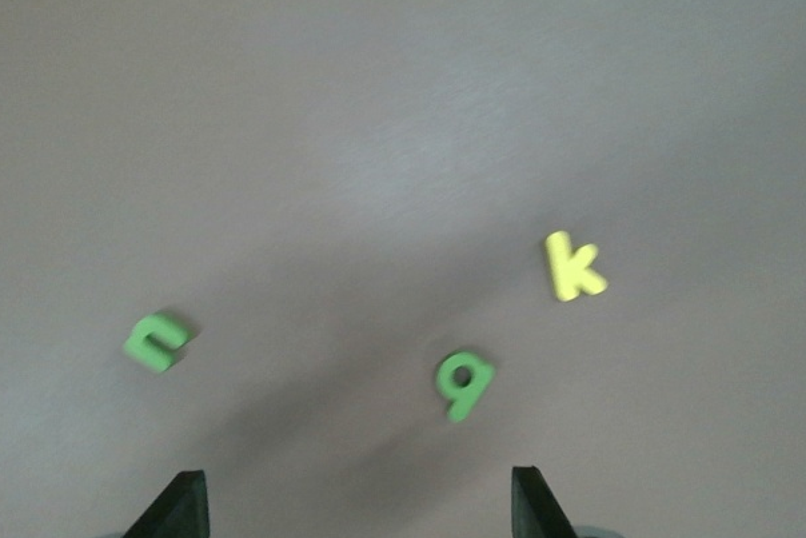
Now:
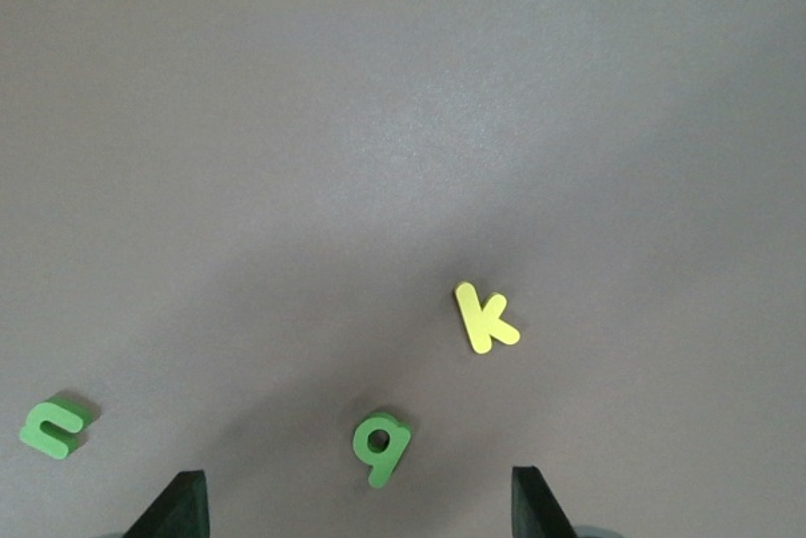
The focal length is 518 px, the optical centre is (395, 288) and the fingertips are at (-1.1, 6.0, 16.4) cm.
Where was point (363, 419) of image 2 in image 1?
[448, 356]
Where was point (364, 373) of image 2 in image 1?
[453, 312]
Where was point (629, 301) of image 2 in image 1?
[711, 260]
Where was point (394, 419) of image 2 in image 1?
[478, 358]
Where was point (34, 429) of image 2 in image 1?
[138, 341]
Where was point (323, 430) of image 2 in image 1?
[408, 364]
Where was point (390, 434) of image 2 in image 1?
[473, 371]
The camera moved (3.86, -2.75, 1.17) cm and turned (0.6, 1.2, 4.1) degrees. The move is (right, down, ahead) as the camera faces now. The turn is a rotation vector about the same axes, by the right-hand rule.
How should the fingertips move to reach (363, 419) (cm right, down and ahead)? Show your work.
In image 1: (448, 356)
Lens distortion: small
Without the rotation = (448, 356) rotated by (-0.6, -1.2, -4.1) degrees = (442, 358)
Shift in x = 442 − 363 = 79 px
Pixels from centre = 442 − 395 = 47 px
Depth = (focal length × move right − pixels from centre × move ahead) ÷ shift = (518 × 3.86 − 47 × 1.17) ÷ 79 = (1999.48 − 54.99) ÷ 79 = 1944.49 ÷ 79 = 24.6 cm
Right of the camera = (x − centre x) × depth ÷ focal length = (363 − 395) × 24.6 ÷ 518 = -1.5 cm
Down from the camera = (y − centre y) × depth ÷ focal length = (419 − 288) × 24.6 ÷ 518 = 6.2 cm
Offset = (right, down, depth) − fingertips = (-1.5, 6.2, 24.6) − (-1.1, 6.0, 16.4) = (-0.4, 0.2, 8.2) cm
Between the fingers? no
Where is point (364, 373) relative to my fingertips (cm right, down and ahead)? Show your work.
In image 1: (453, 312)
Lens distortion: small
Without the rotation = (453, 312) rotated by (-0.6, -1.2, -4.1) degrees = (444, 314)
Shift in x = 444 − 364 = 80 px
Pixels from centre = 444 − 395 = 49 px
Depth = (focal length × move right − pixels from centre × move ahead) ÷ shift = (518 × 3.86 − 49 × 1.17) ÷ 80 = (1999.48 − 57.33) ÷ 80 = 1942.15 ÷ 80 = 24.3 cm
Right of the camera = (x − centre x) × depth ÷ focal length = (364 − 395) × 24.3 ÷ 518 = -1.5 cm
Down from the camera = (y − centre y) × depth ÷ focal length = (373 − 288) × 24.3 ÷ 518 = 4.0 cm
Offset = (right, down, depth) − fingertips = (-1.5, 4.0, 24.3) − (-1.1, 6.0, 16.4) = (-0.4, -2.0, 7.9) cm
Between the fingers? no
